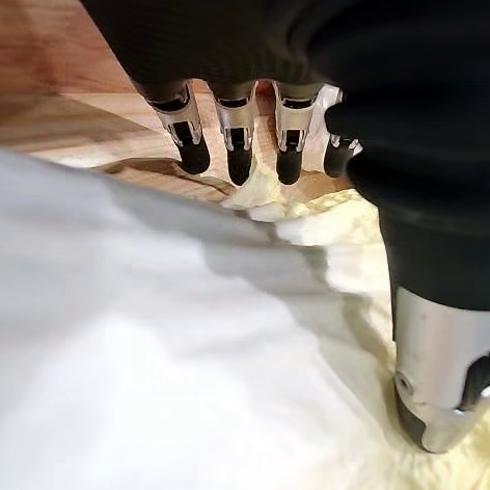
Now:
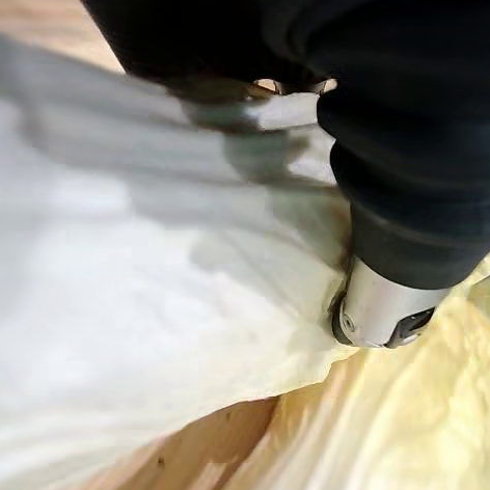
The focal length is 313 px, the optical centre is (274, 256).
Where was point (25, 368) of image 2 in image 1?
out of view
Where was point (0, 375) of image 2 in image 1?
out of view
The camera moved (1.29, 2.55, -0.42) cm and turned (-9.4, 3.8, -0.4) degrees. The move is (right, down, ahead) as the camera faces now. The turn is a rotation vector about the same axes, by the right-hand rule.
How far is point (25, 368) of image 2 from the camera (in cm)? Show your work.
Same point in image 1: out of view, so can't triangulate
Depth ≈ 8.6 cm
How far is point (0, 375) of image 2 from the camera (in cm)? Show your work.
Same point in image 1: out of view, so can't triangulate
Depth ≈ 8.3 cm
